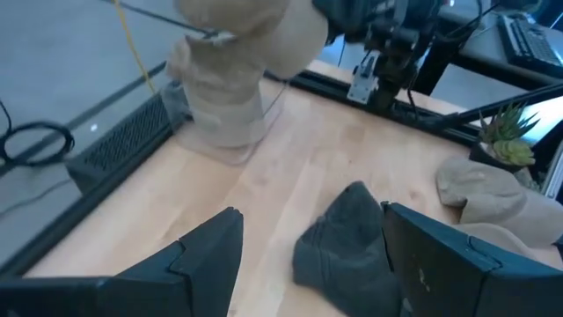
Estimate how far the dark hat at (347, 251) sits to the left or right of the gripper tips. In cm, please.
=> 8.2cm to the right
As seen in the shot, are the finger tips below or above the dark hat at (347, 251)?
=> above
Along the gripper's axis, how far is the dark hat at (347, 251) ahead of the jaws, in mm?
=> 252mm
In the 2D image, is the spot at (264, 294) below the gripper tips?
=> yes
